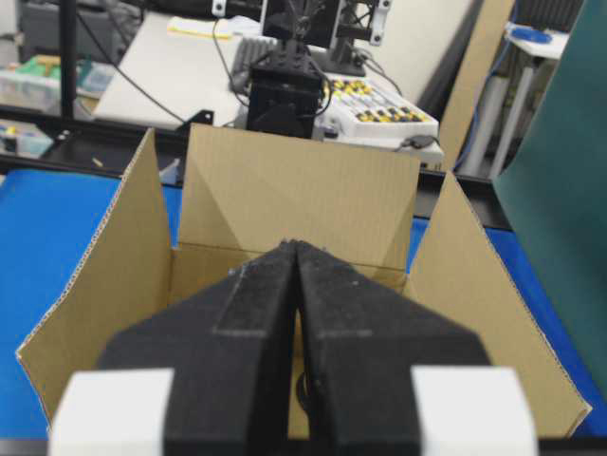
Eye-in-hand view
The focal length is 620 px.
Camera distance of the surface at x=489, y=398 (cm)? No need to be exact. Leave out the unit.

8

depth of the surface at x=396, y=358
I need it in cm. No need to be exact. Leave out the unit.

9

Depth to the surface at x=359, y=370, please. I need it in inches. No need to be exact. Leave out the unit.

3

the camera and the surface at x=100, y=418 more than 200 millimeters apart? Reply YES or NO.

NO

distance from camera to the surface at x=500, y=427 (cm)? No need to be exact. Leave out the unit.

8

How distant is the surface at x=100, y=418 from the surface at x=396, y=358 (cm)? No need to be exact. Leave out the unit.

4

